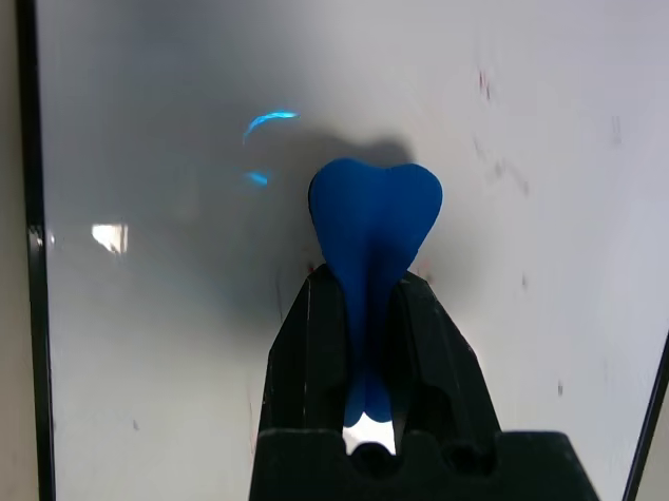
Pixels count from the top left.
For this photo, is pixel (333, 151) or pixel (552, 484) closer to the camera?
pixel (552, 484)

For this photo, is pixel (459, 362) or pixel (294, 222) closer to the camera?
pixel (459, 362)

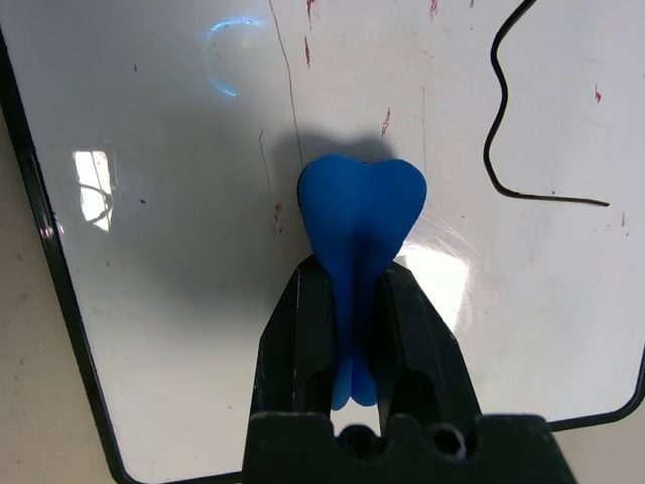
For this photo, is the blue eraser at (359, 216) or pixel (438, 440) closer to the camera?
pixel (438, 440)

